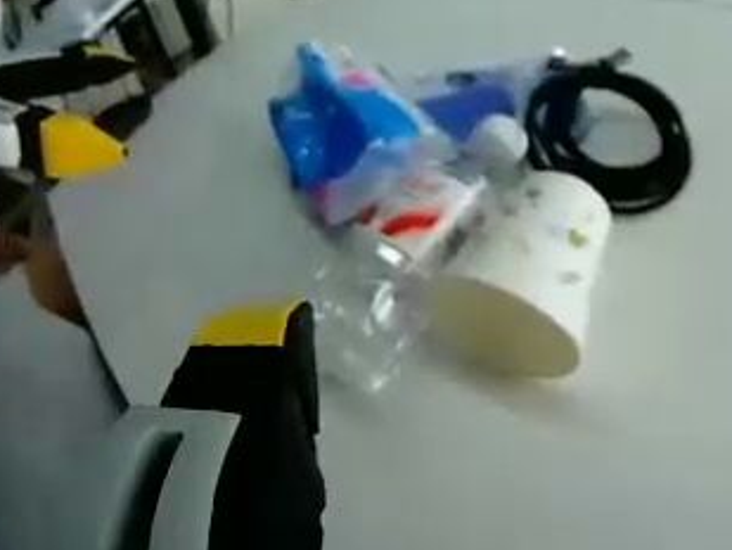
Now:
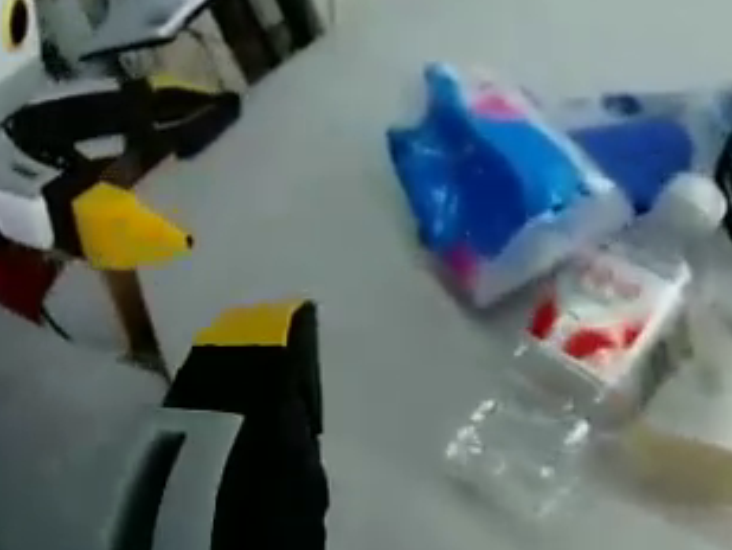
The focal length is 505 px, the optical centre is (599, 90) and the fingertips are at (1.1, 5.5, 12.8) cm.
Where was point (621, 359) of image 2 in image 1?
[425, 238]
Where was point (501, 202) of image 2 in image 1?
[350, 144]
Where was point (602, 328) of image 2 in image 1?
[410, 213]
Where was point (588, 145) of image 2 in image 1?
[429, 109]
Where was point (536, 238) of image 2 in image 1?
[374, 167]
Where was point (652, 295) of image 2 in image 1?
[452, 193]
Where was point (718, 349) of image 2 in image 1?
[493, 223]
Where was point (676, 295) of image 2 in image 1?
[473, 197]
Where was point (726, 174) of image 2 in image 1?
[532, 120]
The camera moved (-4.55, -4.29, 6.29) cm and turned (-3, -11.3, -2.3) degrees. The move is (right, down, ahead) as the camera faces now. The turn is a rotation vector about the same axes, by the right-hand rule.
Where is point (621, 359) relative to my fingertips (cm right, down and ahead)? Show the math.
Same point in image 1: (425, 238)
Lens distortion: too large to triangulate
Depth ≈ 16.0 cm
Right of the camera ≈ 0.8 cm
Down from the camera ≈ 9.5 cm
Offset = (right, down, depth) - fingertips = (0.8, 9.5, 16.0) - (1.1, 5.5, 12.8) = (-0.3, 4.0, 3.2) cm
Between the fingers? no
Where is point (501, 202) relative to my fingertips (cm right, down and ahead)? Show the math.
Same point in image 1: (350, 144)
Lens distortion: significant, but it mostly cancels in the depth
Without the rotation = (350, 144) rotated by (3, 11.3, 2.3) degrees = (464, 107)
Shift in y = 107 - 202 = -95 px
Pixels from centre = 107 - 90 = 17 px
Depth = (focal length · move down - pixels from centre · move ahead) / shift = (505 · (-4.29) - 17 · 6.29) / (-95) = (-2166.45 - 106.93) / (-95) = -2273.38 / (-95) = 23.9 cm
Right of the camera ≈ -4.8 cm
Down from the camera ≈ 5.5 cm
Offset = (right, down, depth) - fingertips = (-4.8, 5.5, 23.9) - (1.1, 5.5, 12.8) = (-5.9, 0.0, 11.1) cm
Between the fingers? no
